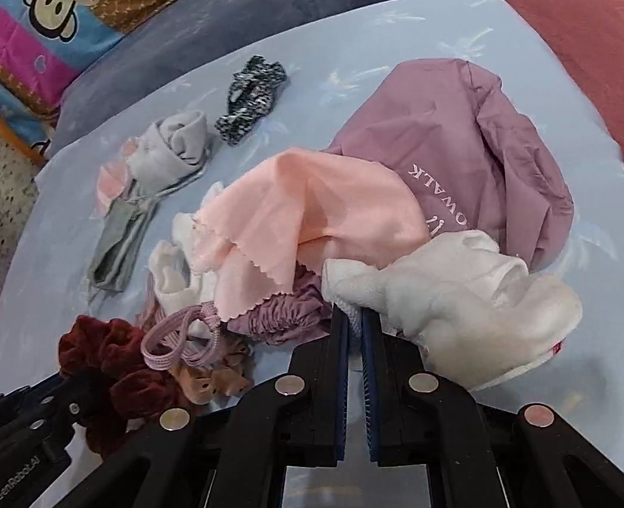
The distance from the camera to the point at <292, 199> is 5.3 inches.
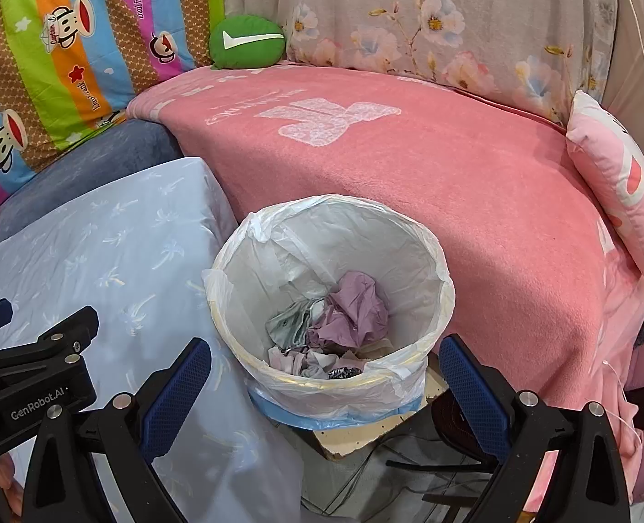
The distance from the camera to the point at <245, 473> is 6.5 inches.
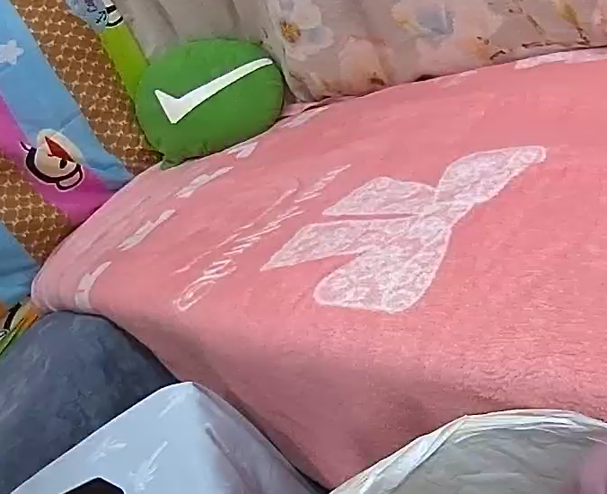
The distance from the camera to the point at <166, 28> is 52.0 inches.
